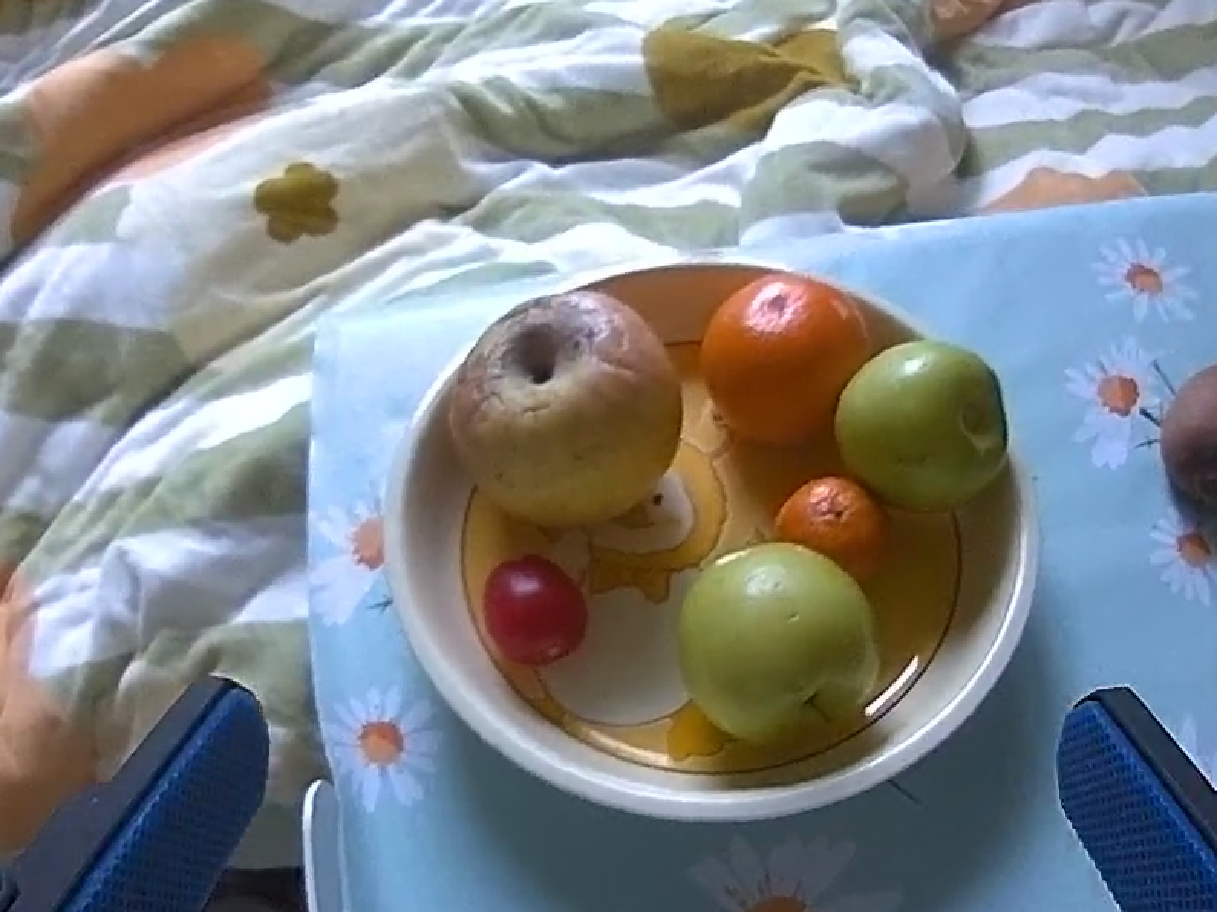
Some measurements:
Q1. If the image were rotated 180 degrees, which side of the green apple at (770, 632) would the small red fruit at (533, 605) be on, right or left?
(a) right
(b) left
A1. (a)

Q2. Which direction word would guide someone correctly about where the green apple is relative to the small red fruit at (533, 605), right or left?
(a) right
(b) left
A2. (a)

